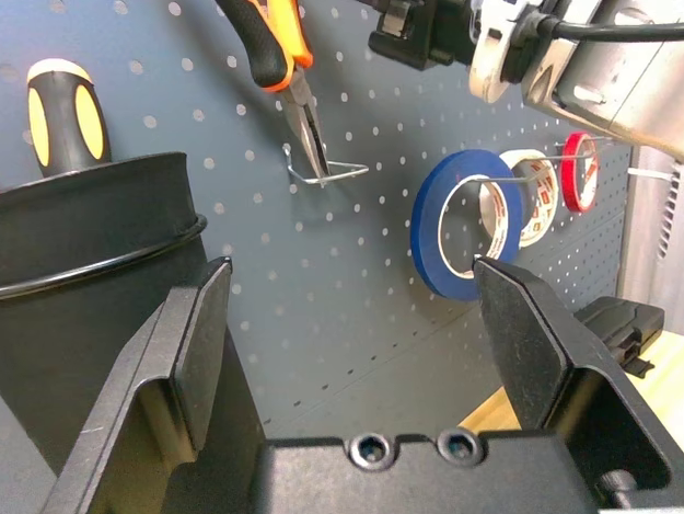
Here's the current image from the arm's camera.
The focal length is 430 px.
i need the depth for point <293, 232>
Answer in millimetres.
Approximately 273 millimetres.
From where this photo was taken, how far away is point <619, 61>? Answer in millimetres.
Approximately 175 millimetres.
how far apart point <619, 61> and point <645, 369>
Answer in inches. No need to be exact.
Approximately 20 inches.
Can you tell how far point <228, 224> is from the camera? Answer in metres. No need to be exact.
Approximately 0.24 metres.
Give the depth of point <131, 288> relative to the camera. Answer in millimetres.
Approximately 129 millimetres.
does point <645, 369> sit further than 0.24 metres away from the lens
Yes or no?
Yes.
